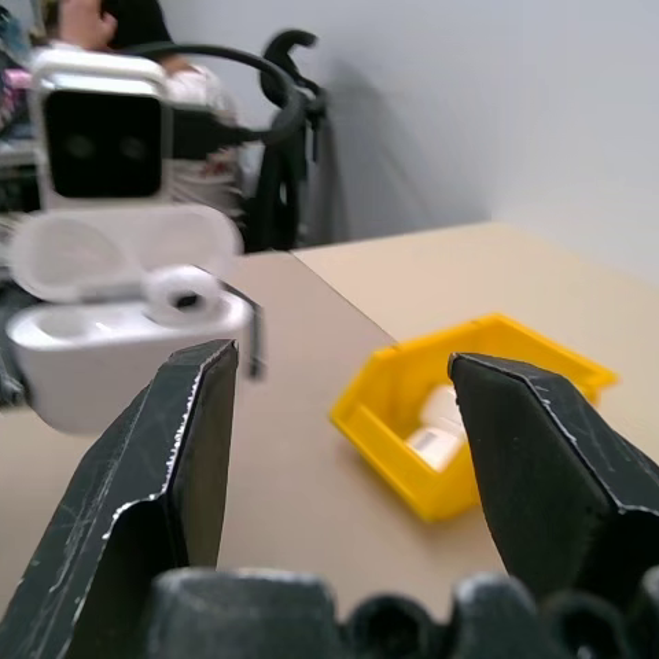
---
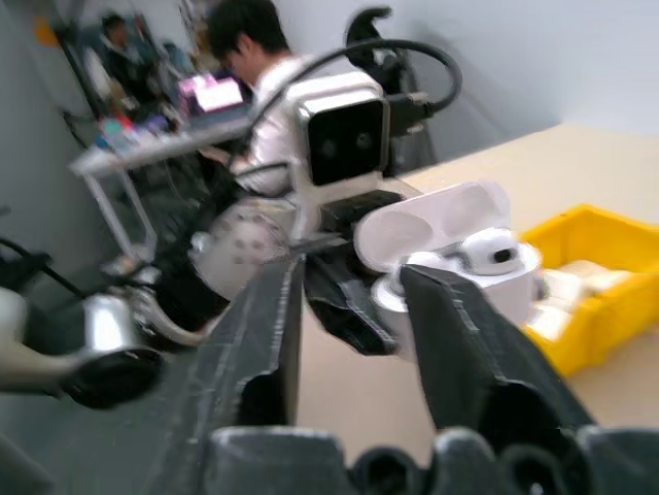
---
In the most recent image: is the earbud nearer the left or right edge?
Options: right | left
right
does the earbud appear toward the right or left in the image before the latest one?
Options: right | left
left
